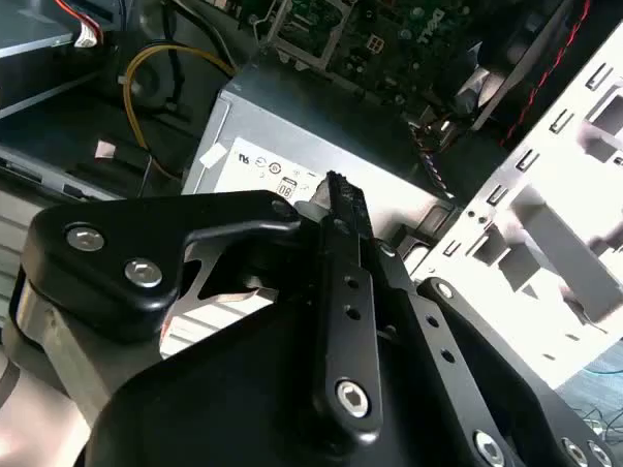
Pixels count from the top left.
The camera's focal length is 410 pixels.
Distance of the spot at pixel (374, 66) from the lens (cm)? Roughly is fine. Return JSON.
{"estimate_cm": 32}
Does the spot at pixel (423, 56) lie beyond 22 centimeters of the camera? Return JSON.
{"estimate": true}
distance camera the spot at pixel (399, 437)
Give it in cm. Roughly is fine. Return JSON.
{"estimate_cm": 7}
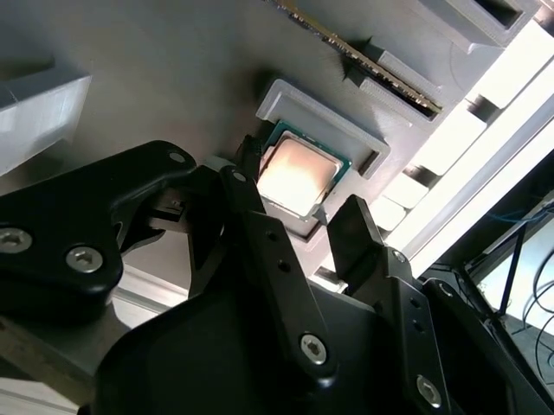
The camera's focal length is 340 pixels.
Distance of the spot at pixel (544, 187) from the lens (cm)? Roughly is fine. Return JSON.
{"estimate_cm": 97}
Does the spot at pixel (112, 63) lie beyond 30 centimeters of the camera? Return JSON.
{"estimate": false}
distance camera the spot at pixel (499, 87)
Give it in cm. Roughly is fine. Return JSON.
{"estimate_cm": 15}
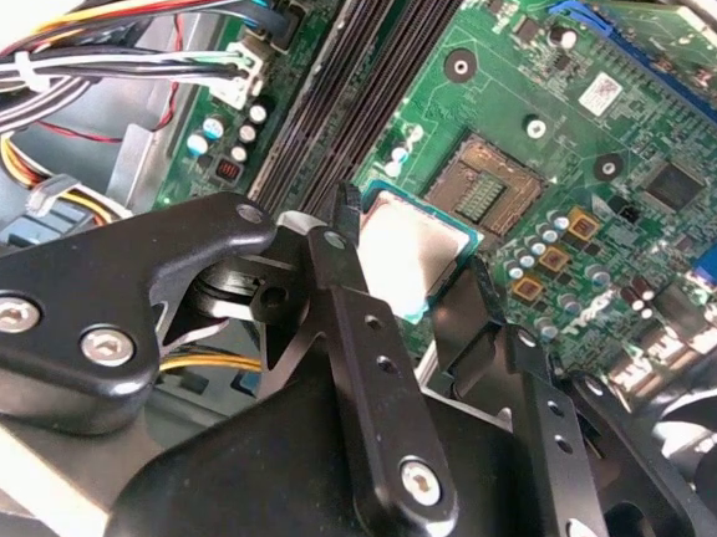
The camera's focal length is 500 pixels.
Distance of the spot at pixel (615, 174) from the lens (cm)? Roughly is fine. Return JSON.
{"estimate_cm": 20}
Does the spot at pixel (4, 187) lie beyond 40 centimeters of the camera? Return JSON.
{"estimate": false}
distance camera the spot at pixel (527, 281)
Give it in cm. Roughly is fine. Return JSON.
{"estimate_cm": 22}
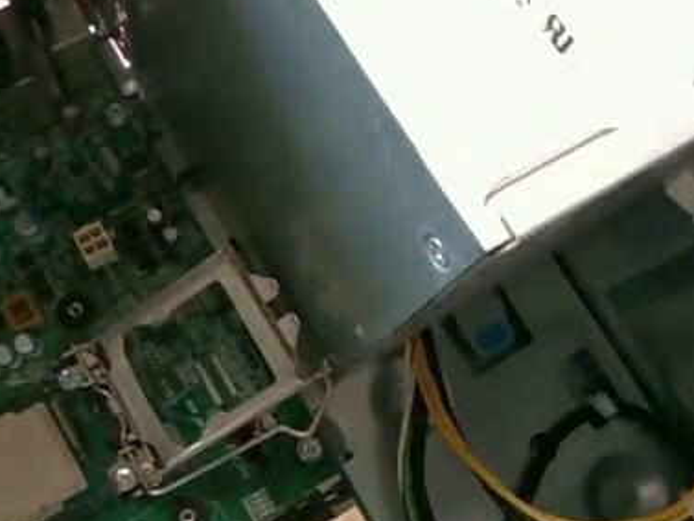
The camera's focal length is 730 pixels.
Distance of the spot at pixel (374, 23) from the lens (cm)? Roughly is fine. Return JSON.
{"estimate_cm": 11}
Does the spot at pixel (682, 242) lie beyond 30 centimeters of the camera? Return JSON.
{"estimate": false}
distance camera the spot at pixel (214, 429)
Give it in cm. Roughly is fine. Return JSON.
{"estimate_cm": 21}
